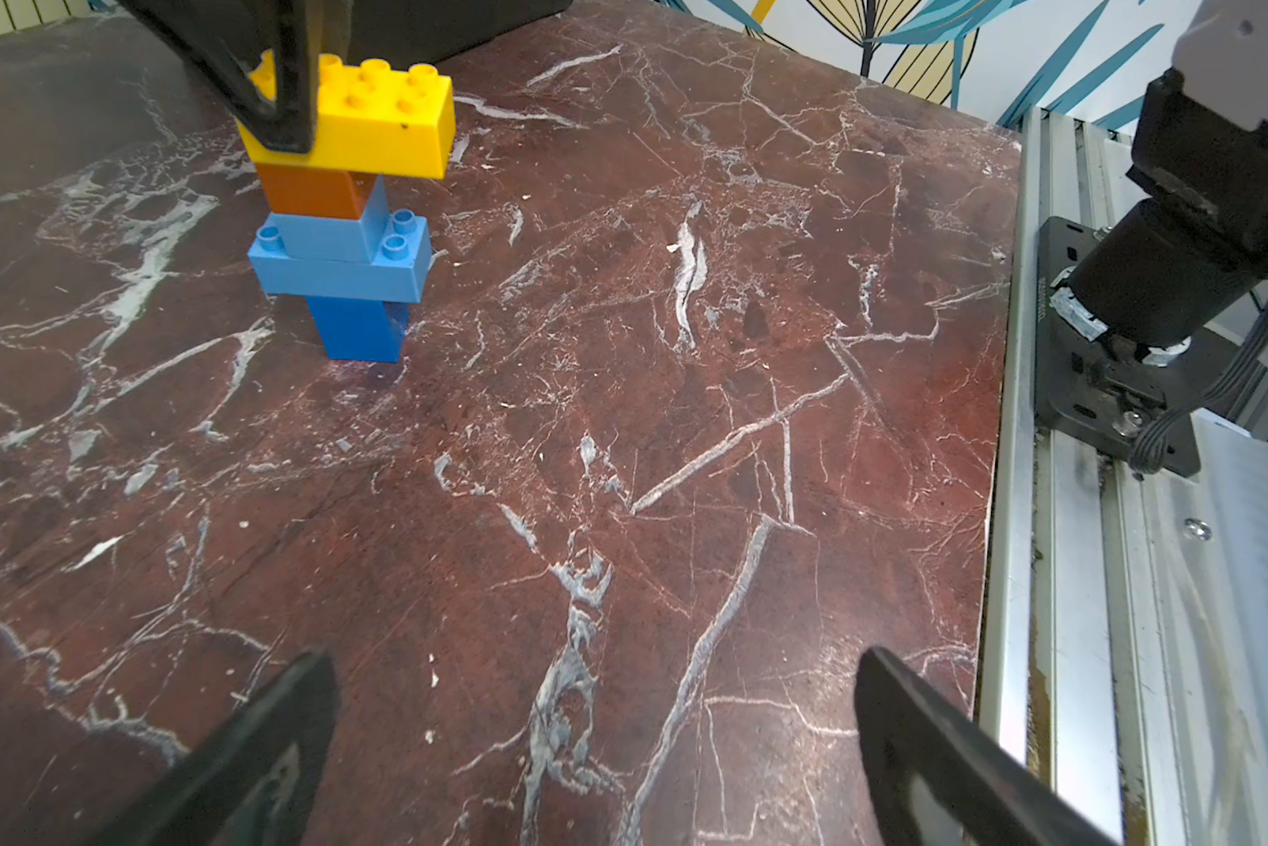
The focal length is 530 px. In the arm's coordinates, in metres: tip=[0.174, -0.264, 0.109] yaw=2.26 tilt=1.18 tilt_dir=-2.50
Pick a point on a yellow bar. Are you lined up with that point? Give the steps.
Yellow bar: pixel (369, 119)
Spot straight below the gripper: (552, 752)
Offset right in the picture ≈ -0.073 m
Offset up in the picture ≈ 0.141 m
Picture right, in the arm's axes = (cos(yaw), sin(yaw)) = (cos(2.26), sin(2.26)) = (-0.636, 0.772)
Picture up, in the arm's axes = (-sin(yaw), cos(yaw)) = (-0.772, -0.636)
Move = offset right × picture right + offset up × picture up = -0.073 × (-0.636, 0.772) + 0.141 × (-0.772, -0.636) = (-0.062, -0.146) m
Goal = tip + move = (0.174, -0.264) + (-0.062, -0.146) = (0.112, -0.410) m
Length of the move = √((-0.062)² + (-0.146)²) = 0.159 m
Lined up (within 0.02 m)? 0.159 ≥ 0.02, so no
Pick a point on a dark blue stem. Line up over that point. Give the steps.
Dark blue stem: pixel (360, 324)
Spot straight below the gripper: (552, 752)
Offset right in the picture ≈ -0.094 m
Offset up in the picture ≈ 0.145 m
Picture right, in the arm's axes = (cos(yaw), sin(yaw)) = (cos(2.26), sin(2.26)) = (-0.636, 0.772)
Picture up, in the arm's axes = (-sin(yaw), cos(yaw)) = (-0.772, -0.636)
Move = offset right × picture right + offset up × picture up = -0.094 × (-0.636, 0.772) + 0.145 × (-0.772, -0.636) = (-0.052, -0.165) m
Goal = tip + move = (0.174, -0.264) + (-0.052, -0.165) = (0.122, -0.429) m
Length of the move = √((-0.052)² + (-0.165)²) = 0.173 m
Lined up to begin with (within 0.02 m)? 0.173 ≥ 0.02, so no
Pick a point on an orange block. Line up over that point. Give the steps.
Orange block: pixel (312, 191)
Spot straight below the gripper: (552, 752)
Offset right in the picture ≈ -0.098 m
Offset up in the picture ≈ 0.143 m
Picture right, in the arm's axes = (cos(yaw), sin(yaw)) = (cos(2.26), sin(2.26)) = (-0.636, 0.772)
Picture up, in the arm's axes = (-sin(yaw), cos(yaw)) = (-0.772, -0.636)
Move = offset right × picture right + offset up × picture up = -0.098 × (-0.636, 0.772) + 0.143 × (-0.772, -0.636) = (-0.048, -0.167) m
Goal = tip + move = (0.174, -0.264) + (-0.048, -0.167) = (0.126, -0.431) m
Length of the move = √((-0.048)² + (-0.167)²) = 0.174 m
Lined up to begin with (within 0.02 m)? 0.174 ≥ 0.02, so no
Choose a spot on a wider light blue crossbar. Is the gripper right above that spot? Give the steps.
Wider light blue crossbar: pixel (336, 272)
Spot straight below the gripper: (552, 752)
Offset right in the picture ≈ -0.098 m
Offset up in the picture ≈ 0.143 m
Picture right, in the arm's axes = (cos(yaw), sin(yaw)) = (cos(2.26), sin(2.26)) = (-0.636, 0.772)
Picture up, in the arm's axes = (-sin(yaw), cos(yaw)) = (-0.772, -0.636)
Move = offset right × picture right + offset up × picture up = -0.098 × (-0.636, 0.772) + 0.143 × (-0.772, -0.636) = (-0.048, -0.167) m
Goal = tip + move = (0.174, -0.264) + (-0.048, -0.167) = (0.126, -0.431) m
Length of the move = √((-0.048)² + (-0.167)²) = 0.174 m
Lined up (within 0.02 m)? 0.174 ≥ 0.02, so no
